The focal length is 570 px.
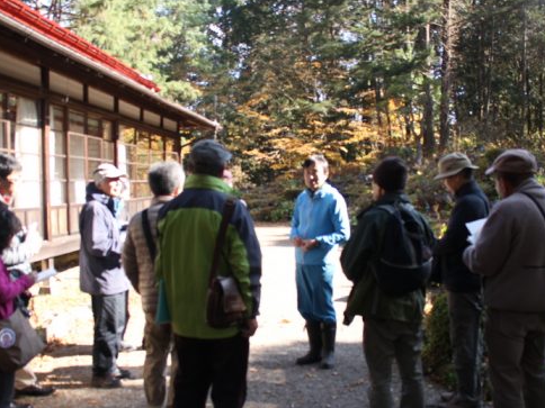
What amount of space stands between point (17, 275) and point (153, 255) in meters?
0.99

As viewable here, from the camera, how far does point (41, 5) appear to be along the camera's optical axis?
20474mm

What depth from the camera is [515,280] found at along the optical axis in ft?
10.9

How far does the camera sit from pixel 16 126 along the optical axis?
29.5 feet

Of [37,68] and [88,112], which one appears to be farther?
[88,112]

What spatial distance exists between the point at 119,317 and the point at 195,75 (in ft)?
100

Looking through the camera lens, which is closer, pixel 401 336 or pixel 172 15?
pixel 401 336

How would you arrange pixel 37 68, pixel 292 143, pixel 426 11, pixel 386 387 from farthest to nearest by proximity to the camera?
pixel 292 143 > pixel 426 11 > pixel 37 68 > pixel 386 387

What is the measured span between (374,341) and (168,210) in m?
1.52

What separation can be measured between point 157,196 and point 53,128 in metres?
7.14

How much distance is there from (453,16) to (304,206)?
64.0 feet

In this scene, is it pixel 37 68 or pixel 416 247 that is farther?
pixel 37 68

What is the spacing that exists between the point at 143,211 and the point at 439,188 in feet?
50.3

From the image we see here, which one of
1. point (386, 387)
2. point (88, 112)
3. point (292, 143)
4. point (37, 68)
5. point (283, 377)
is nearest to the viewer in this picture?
point (386, 387)

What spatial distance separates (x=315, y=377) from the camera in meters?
5.15

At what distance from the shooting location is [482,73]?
94.4 ft

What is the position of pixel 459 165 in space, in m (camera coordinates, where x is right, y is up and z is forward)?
(1.35, 0.28, 4.15)

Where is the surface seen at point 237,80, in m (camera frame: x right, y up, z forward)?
(-2.04, 7.11, 32.96)

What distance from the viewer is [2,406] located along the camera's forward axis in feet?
10.9

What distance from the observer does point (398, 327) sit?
3552mm

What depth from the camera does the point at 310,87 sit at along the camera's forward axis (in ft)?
98.9

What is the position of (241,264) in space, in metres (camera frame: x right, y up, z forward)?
(-0.16, -0.32, 3.04)

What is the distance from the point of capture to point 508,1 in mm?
25811
